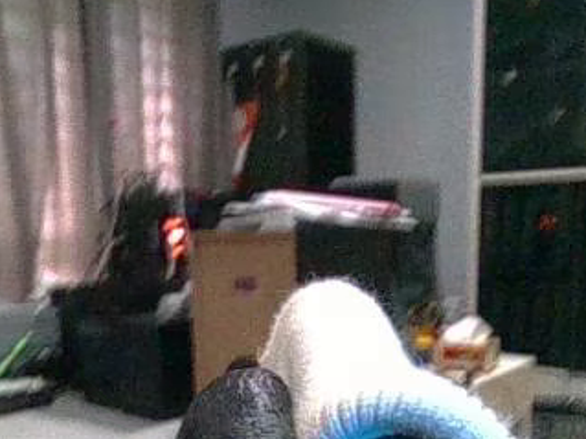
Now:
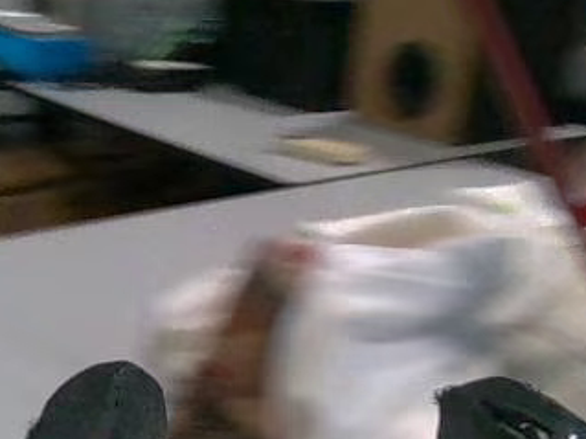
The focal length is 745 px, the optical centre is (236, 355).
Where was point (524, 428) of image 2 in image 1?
on the gripper
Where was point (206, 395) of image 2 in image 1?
out of view
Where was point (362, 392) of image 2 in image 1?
out of view
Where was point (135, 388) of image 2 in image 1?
on the gripper
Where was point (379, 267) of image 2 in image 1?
out of view
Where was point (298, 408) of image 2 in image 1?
out of view
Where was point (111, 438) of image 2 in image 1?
on the gripper
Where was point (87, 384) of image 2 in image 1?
on the gripper
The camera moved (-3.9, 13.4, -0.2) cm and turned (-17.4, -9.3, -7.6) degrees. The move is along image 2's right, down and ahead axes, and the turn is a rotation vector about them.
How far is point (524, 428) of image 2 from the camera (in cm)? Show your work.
Same point in image 1: it moves with the camera, so can't triangulate
Depth ≈ 8.0 cm
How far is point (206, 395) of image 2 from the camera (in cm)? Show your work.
Same point in image 1: out of view, so can't triangulate
Depth ≈ 32.8 cm
